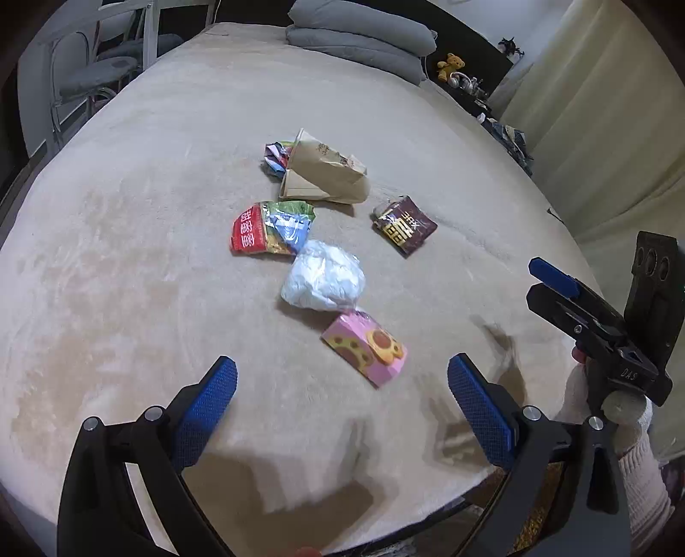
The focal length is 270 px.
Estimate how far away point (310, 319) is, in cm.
20.1
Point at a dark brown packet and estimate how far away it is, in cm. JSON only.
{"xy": [405, 225], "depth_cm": 26.9}
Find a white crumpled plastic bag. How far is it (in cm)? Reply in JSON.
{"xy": [323, 281], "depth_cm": 17.7}
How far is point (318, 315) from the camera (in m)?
0.205
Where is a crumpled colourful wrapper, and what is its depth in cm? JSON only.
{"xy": [277, 157], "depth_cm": 23.5}
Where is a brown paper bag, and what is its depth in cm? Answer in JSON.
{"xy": [328, 174], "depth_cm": 22.8}
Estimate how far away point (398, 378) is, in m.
0.207
